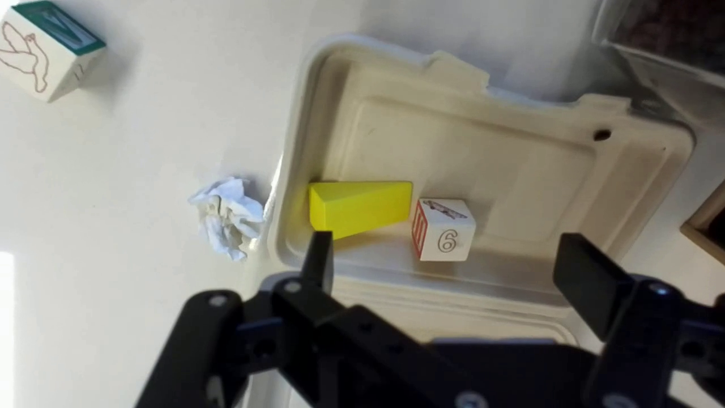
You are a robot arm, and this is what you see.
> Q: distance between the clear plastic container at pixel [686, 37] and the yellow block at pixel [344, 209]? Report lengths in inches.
Approx. 6.8 inches.
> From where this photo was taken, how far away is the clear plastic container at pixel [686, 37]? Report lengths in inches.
Approx. 6.1 inches.
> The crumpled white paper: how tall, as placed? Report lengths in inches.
Approx. 1.4 inches.
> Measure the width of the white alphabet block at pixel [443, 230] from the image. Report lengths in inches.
Approx. 1.6 inches.
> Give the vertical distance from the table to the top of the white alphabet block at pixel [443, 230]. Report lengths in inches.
Approx. 1.4 inches.
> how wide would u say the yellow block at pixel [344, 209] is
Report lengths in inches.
Approx. 1.2 inches.
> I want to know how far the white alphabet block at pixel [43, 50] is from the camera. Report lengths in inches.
Approx. 7.2 inches.
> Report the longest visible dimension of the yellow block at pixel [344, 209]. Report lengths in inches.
Approx. 2.5 inches.
